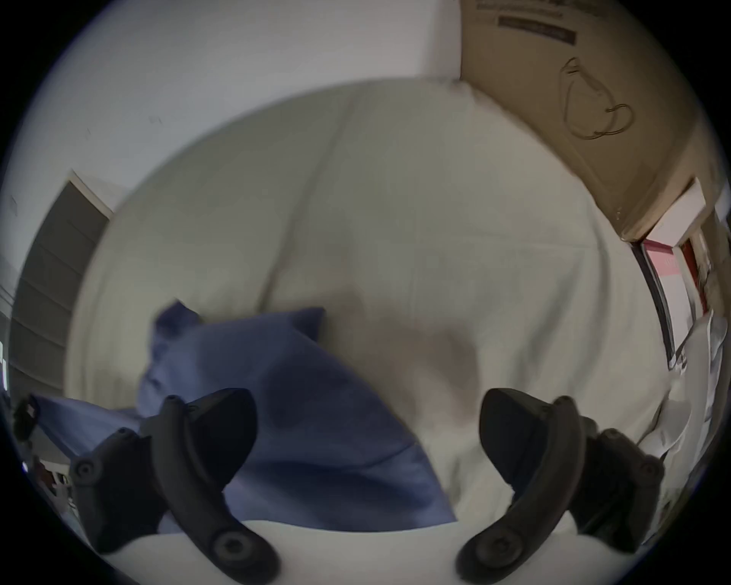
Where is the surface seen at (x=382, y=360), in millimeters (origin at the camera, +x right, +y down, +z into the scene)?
(9, 35, 109)

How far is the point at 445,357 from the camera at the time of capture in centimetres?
10.6

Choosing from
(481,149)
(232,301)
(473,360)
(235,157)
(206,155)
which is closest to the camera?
(473,360)

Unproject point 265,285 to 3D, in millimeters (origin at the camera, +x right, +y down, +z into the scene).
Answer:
(-67, -5, 136)

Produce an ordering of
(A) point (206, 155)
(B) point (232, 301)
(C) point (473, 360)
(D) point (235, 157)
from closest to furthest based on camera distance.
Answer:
(C) point (473, 360)
(B) point (232, 301)
(D) point (235, 157)
(A) point (206, 155)

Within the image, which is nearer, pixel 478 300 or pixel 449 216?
pixel 478 300

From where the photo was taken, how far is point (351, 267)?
0.437ft

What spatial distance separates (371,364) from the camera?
0.357 feet

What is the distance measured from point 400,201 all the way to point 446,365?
0.385 ft

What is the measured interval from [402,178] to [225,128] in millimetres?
466

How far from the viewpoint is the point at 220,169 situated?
0.739ft

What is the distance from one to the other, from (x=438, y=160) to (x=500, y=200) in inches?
2.66

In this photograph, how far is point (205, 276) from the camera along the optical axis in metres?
0.15

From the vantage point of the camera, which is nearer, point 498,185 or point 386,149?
point 498,185

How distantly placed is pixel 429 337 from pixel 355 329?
4.0 centimetres

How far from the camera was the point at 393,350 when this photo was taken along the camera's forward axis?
11.1 cm

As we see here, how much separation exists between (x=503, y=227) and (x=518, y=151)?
140 millimetres

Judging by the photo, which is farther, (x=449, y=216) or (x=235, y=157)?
(x=235, y=157)

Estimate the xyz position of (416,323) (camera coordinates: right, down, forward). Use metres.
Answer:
(0.028, 0.017, 0.115)

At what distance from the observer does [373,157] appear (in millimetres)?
178

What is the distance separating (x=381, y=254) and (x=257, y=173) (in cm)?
18.1

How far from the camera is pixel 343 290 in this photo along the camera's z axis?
128 mm

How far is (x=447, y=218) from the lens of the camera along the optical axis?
0.14 m
